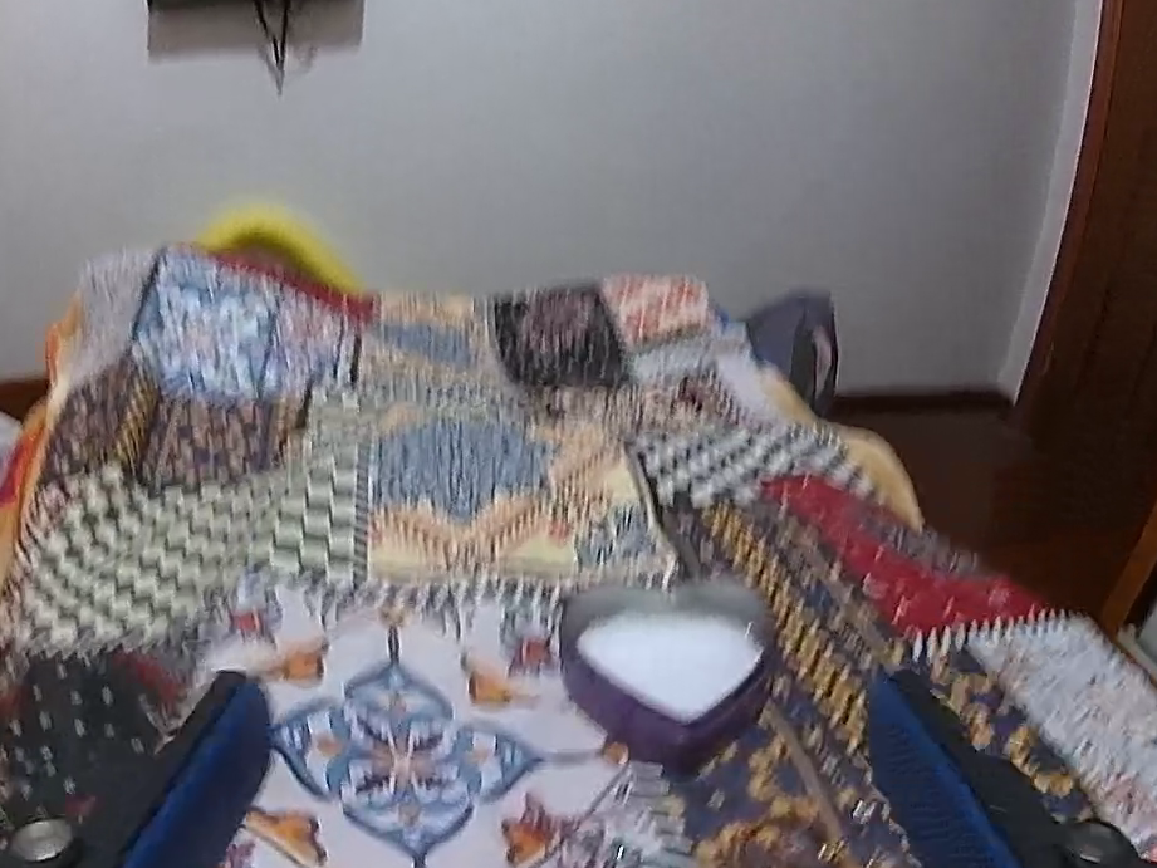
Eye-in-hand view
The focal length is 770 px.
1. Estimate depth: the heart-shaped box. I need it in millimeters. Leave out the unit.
323
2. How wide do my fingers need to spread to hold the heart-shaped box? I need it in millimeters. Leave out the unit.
92
